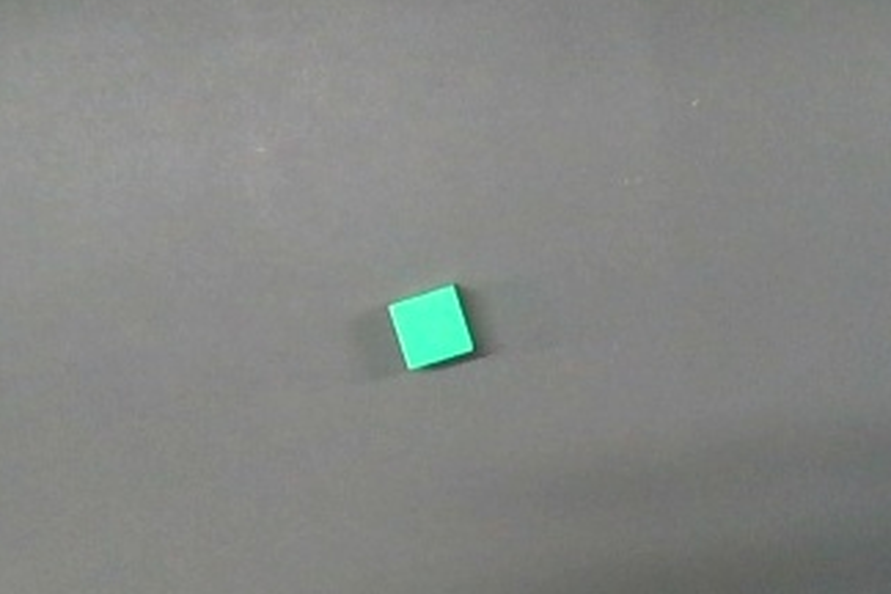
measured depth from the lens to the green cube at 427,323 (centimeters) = 55.2
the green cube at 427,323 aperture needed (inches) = 1.6
